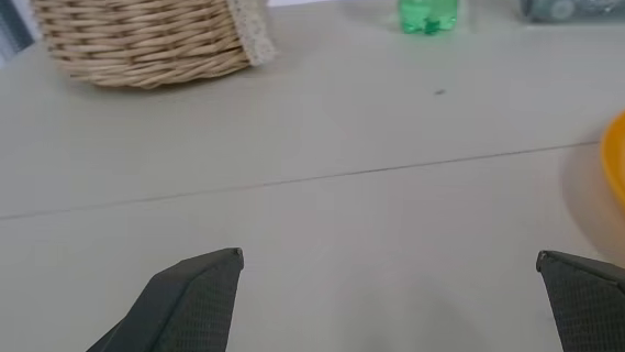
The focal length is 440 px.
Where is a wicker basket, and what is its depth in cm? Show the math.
Pixel: (144, 20)
Opposite edges: (38, 26), (269, 26)
Apparent size = 269 - 38 = 231 px
Real size ~ 18.9 cm
Depth = focal length * real size / apparent size = 440 * 18.9 / 231 = 36.0 cm
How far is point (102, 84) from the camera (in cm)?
36.5
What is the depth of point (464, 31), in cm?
44.0
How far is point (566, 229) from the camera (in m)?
0.22
